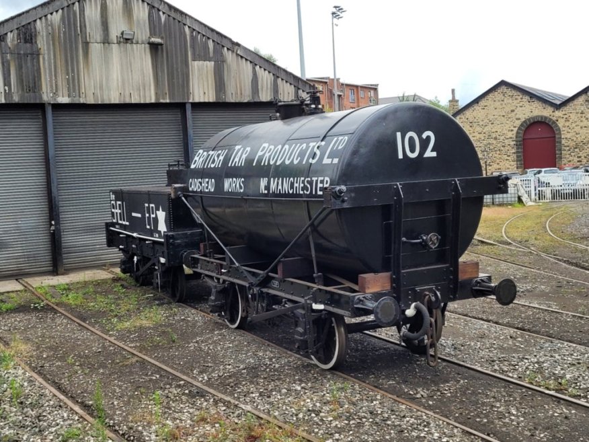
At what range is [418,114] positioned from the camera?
24.8 feet

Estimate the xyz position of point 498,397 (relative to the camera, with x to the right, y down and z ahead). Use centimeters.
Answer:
(220, 190, 691)

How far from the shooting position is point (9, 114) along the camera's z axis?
53.7 feet

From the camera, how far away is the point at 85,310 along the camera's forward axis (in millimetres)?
12391

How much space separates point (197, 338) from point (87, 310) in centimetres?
349

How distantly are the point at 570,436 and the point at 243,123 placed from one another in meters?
14.9

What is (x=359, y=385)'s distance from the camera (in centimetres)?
737

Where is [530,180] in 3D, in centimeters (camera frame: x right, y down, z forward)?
(1147, -196, 3127)

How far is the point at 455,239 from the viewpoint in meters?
7.68

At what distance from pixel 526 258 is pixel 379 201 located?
10847 millimetres

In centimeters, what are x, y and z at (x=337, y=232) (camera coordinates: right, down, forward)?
(49, 13, 723)

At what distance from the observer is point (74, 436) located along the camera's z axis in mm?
6203

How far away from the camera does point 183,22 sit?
17.7 meters

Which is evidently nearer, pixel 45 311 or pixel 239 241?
pixel 239 241

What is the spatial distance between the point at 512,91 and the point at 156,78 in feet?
97.2

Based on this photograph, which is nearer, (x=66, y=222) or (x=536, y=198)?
(x=66, y=222)

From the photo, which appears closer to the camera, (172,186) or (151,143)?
(172,186)

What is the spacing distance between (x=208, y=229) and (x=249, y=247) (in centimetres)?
98

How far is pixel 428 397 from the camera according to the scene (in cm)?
699

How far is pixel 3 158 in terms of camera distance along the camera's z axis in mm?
16422

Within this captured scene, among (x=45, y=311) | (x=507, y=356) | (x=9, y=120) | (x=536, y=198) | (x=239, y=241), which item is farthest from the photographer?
(x=536, y=198)

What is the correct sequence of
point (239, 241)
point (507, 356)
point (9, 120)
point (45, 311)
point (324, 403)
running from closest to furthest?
point (324, 403) < point (507, 356) < point (239, 241) < point (45, 311) < point (9, 120)

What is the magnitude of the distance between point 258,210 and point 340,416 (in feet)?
10.8
